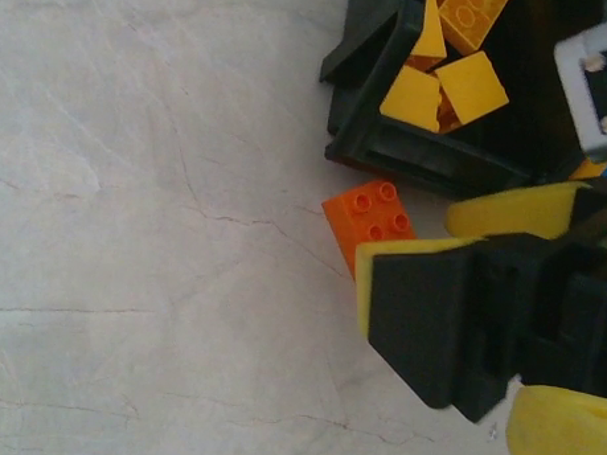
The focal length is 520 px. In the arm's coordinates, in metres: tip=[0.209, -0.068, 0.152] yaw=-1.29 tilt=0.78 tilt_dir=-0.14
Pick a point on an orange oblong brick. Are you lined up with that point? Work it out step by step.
Orange oblong brick: pixel (364, 214)
Going straight down, the gripper lands at: (125, 378)
Offset right in the image ~ 0.106 m
Offset up in the image ~ 0.074 m
Image right, in the arm's axes = (cos(yaw), sin(yaw)) = (cos(-1.29), sin(-1.29)) = (0.277, -0.961)
Image up, in the arm's axes = (-sin(yaw), cos(yaw)) = (0.961, 0.277)
Move = offset right * image right + offset up * image up = 0.106 * (0.277, -0.961) + 0.074 * (0.961, 0.277) = (0.100, -0.081) m
Goal = tip + move = (0.209, -0.068) + (0.100, -0.081) = (0.309, -0.149) m
Length of the move = sqrt(0.100**2 + (-0.081)**2) = 0.129 m
Lined up (within 0.02 m)? 0.129 >= 0.02, so no
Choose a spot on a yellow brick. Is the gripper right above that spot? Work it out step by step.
Yellow brick: pixel (470, 85)
Going straight down, the gripper lands at: (125, 378)
Offset right in the image ~ 0.163 m
Offset up in the image ~ 0.143 m
Image right, in the arm's axes = (cos(yaw), sin(yaw)) = (cos(-1.29), sin(-1.29)) = (0.277, -0.961)
Image up, in the arm's axes = (-sin(yaw), cos(yaw)) = (0.961, 0.277)
Move = offset right * image right + offset up * image up = 0.163 * (0.277, -0.961) + 0.143 * (0.961, 0.277) = (0.183, -0.117) m
Goal = tip + move = (0.209, -0.068) + (0.183, -0.117) = (0.392, -0.185) m
Length of the move = sqrt(0.183**2 + (-0.117)**2) = 0.217 m
Lined up (within 0.02 m)? 0.217 >= 0.02, so no
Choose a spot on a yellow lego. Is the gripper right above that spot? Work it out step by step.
Yellow lego: pixel (476, 3)
Going straight down, the gripper lands at: (125, 378)
Offset right in the image ~ 0.183 m
Offset up in the image ~ 0.201 m
Image right, in the arm's axes = (cos(yaw), sin(yaw)) = (cos(-1.29), sin(-1.29)) = (0.277, -0.961)
Image up, in the arm's axes = (-sin(yaw), cos(yaw)) = (0.961, 0.277)
Move = offset right * image right + offset up * image up = 0.183 * (0.277, -0.961) + 0.201 * (0.961, 0.277) = (0.244, -0.120) m
Goal = tip + move = (0.209, -0.068) + (0.244, -0.120) = (0.453, -0.188) m
Length of the move = sqrt(0.244**2 + (-0.120)**2) = 0.272 m
Lined up (within 0.02 m)? 0.272 >= 0.02, so no
